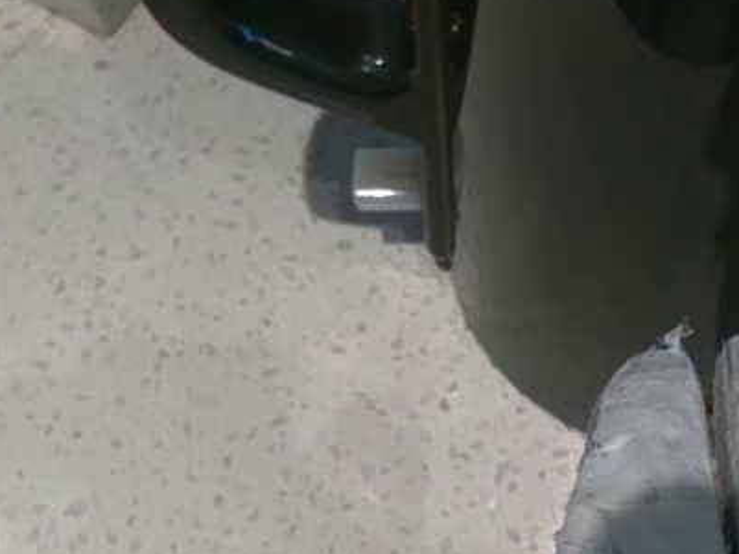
- The surface at (225, 335) from the surface at (504, 440), distance?
A: 659 mm
B: 330 mm
C: 83 mm
D: 165 mm
- C: 83 mm
- What's the length of the vector from the surface at (369, 67) to the surface at (491, 150)?
A: 29 mm
B: 88 mm
C: 61 mm
D: 42 mm
- D: 42 mm
- What distance is the surface at (502, 407) from the camera at?
A: 97 mm
B: 178 mm
C: 326 mm
D: 53 mm
- C: 326 mm
- Which one is closer to the lens, the surface at (365, 330) or the surface at (491, 150), in this image?
A: the surface at (365, 330)
B: the surface at (491, 150)
- B: the surface at (491, 150)
- Depth of the surface at (369, 67) from the viewer?
A: 141 mm
B: 278 mm
C: 548 mm
D: 1081 mm
- B: 278 mm
